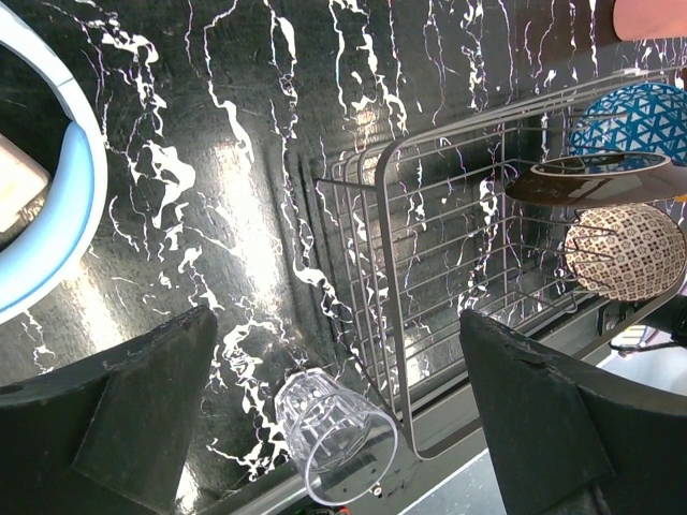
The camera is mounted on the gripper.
Measured from the camera, the point at 86,406 is 0.073 meters away.
The point at 13,289 is at a depth of 0.227 meters.
Out of the point at 394,38 and the point at 664,238, the one further from the camera is the point at 664,238.
Measured in 3D, the distance from the point at 83,485 to the point at 279,368 is 0.307 meters.
Measured from the camera, the point at 498,137 is 0.436 meters away.
The point at 13,289 lies at a distance from the point at 664,238 of about 0.567 meters.
